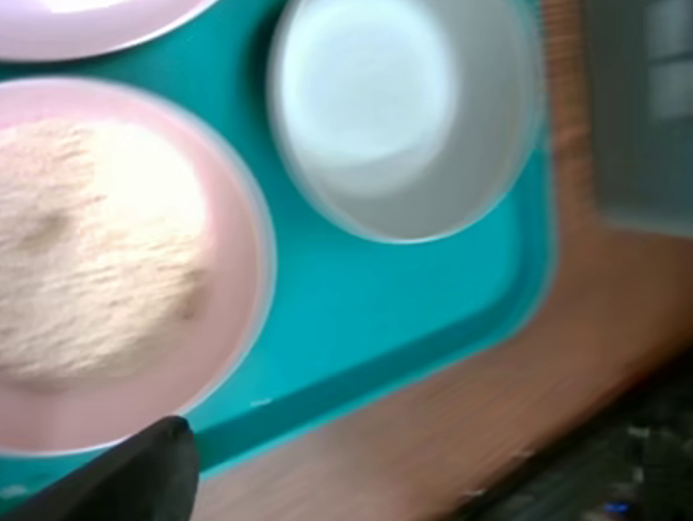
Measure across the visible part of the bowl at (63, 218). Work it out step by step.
Physical size ≈ 13.1 cm
Opposite edges: (63, 79), (63, 452)
Size in the image = 452 - 79 = 373 px
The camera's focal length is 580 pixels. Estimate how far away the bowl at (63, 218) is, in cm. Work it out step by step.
Distance from the camera = focal length · physical size / size in the image = 580 · 13.1 / 373 = 20.4 cm
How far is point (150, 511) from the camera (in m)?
0.080
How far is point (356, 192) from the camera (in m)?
0.266
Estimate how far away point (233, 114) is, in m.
0.239
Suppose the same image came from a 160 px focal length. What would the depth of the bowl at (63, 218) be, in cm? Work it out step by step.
Distance from the camera = focal length · physical size / size in the image = 160 · 13.1 / 373 = 5.6 cm
